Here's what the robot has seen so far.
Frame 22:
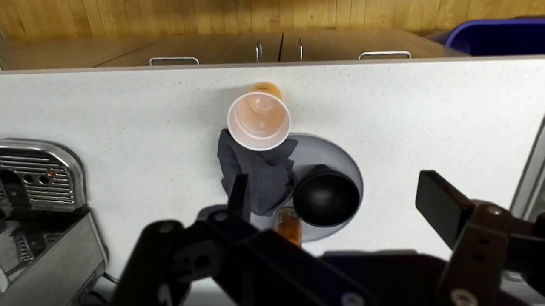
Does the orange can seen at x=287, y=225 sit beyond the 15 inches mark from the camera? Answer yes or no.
Yes.
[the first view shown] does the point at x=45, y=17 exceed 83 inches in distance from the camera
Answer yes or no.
No.
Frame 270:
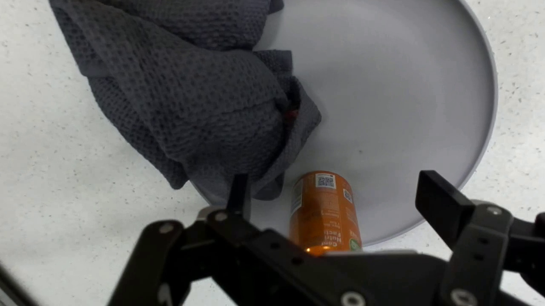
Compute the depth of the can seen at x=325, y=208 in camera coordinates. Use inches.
About 9.6 inches.
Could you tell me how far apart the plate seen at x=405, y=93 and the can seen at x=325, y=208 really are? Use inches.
About 4.5 inches.
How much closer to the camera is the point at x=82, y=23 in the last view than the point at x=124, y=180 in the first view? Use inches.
19.1 inches.
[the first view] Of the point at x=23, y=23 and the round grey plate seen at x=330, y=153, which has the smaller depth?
The round grey plate seen at x=330, y=153.
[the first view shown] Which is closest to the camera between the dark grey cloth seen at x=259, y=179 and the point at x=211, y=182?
The dark grey cloth seen at x=259, y=179.
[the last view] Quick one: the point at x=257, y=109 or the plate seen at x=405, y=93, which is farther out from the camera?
The plate seen at x=405, y=93.
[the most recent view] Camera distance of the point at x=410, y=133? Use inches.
About 10.5 inches.
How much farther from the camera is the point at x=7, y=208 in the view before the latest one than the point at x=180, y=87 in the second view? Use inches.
18.4 inches.
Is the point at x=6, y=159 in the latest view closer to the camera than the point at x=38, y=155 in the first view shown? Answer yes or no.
Yes.
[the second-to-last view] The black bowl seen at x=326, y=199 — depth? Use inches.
About 23.7 inches.
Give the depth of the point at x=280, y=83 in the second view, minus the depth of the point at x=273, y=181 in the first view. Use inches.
-11.8 inches.
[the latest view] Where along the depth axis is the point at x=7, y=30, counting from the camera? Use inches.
About 10.5 inches.
